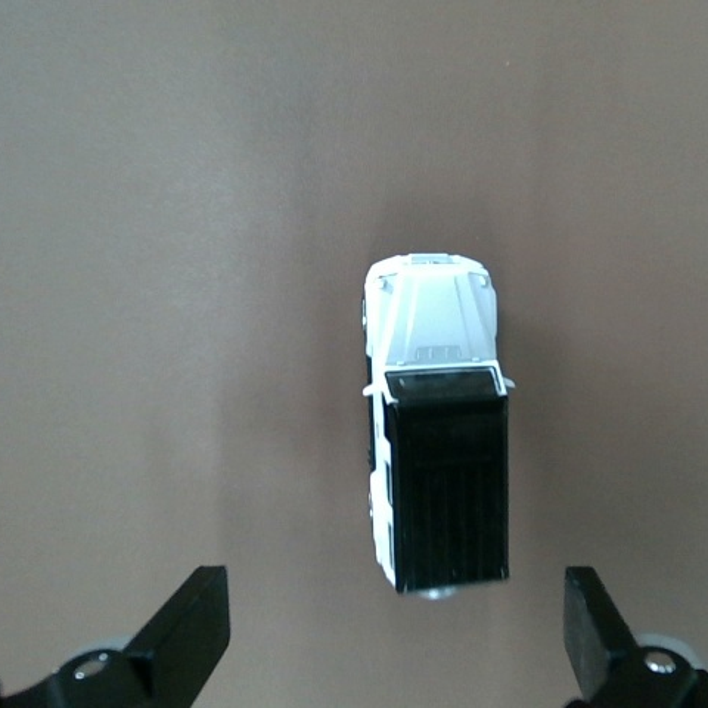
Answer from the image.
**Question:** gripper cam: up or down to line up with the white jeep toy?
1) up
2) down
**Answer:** 1

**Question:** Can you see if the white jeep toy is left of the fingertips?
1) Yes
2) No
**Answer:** 2

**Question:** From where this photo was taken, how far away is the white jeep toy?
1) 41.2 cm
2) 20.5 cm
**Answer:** 2

